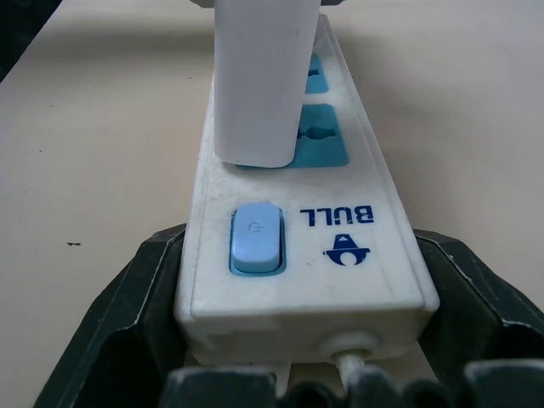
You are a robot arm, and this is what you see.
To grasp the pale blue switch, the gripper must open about 1.1 cm.
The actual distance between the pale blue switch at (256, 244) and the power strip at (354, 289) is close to 2.2 cm.
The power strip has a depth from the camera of 6.8 cm.
